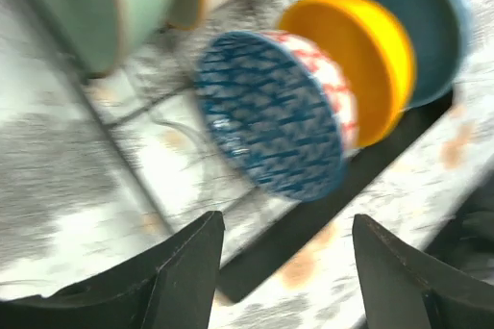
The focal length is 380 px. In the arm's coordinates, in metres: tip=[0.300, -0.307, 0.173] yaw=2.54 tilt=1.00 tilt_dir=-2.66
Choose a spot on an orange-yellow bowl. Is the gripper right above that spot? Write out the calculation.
Orange-yellow bowl: at (350, 27)
Going straight down, the gripper lands at: (167, 193)
Gap right in the picture ~ 0.081 m
Gap up in the picture ~ 0.105 m
Picture right, in the arm's axes = (cos(yaw), sin(yaw)) = (cos(2.54), sin(2.54)) = (-0.824, 0.566)
Picture up, in the arm's axes = (-sin(yaw), cos(yaw)) = (-0.566, -0.824)
Move = gap right * picture right + gap up * picture up = 0.081 * (-0.824, 0.566) + 0.105 * (-0.566, -0.824) = (-0.126, -0.041) m
Goal = tip + move = (0.300, -0.307) + (-0.126, -0.041) = (0.174, -0.348) m
Length of the move = sqrt((-0.126)**2 + (-0.041)**2) = 0.133 m
Lined up (within 0.02 m)? 0.133 >= 0.02, so no
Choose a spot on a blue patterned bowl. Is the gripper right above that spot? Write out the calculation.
Blue patterned bowl: at (269, 114)
Going straight down, the gripper lands at: (167, 193)
Gap right in the picture ~ 0.059 m
Gap up in the picture ~ 0.056 m
Picture right, in the arm's axes = (cos(yaw), sin(yaw)) = (cos(2.54), sin(2.54)) = (-0.824, 0.566)
Picture up, in the arm's axes = (-sin(yaw), cos(yaw)) = (-0.566, -0.824)
Move = gap right * picture right + gap up * picture up = 0.059 * (-0.824, 0.566) + 0.056 * (-0.566, -0.824) = (-0.080, -0.013) m
Goal = tip + move = (0.300, -0.307) + (-0.080, -0.013) = (0.220, -0.320) m
Length of the move = sqrt((-0.080)**2 + (-0.013)**2) = 0.081 m
Lined up (within 0.02 m)? 0.081 >= 0.02, so no
